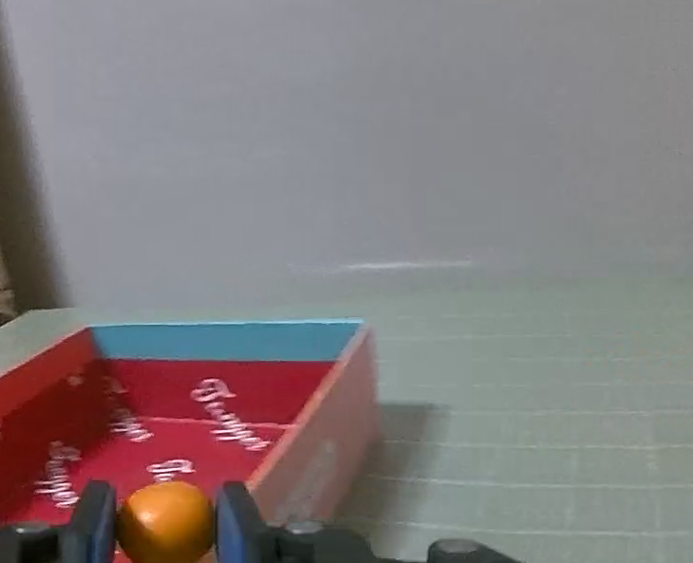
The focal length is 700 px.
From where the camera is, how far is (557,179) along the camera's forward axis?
1.831ft

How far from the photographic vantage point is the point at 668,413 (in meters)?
0.34

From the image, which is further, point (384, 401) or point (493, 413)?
point (384, 401)

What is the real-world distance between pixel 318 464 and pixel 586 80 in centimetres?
40.6

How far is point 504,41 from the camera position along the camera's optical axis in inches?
21.38

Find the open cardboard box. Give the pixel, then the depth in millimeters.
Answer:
(336,406), 286 millimeters

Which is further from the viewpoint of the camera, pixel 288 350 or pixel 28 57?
pixel 28 57

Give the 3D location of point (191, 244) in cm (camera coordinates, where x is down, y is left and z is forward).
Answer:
(-3.7, 15.3, 69.2)

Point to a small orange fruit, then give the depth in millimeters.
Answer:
[165, 525], 116 millimeters

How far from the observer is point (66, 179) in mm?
724

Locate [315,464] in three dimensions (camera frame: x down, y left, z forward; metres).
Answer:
(0.068, 0.010, 0.260)

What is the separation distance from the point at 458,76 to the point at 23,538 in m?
0.54

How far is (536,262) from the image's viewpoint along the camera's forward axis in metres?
0.58

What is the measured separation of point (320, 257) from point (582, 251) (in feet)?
0.77

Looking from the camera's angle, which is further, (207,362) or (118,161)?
(118,161)

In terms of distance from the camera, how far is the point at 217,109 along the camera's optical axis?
643mm

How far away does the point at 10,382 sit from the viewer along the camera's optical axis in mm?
328

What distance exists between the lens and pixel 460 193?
0.59 metres

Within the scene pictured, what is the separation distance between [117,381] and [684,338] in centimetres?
35.6
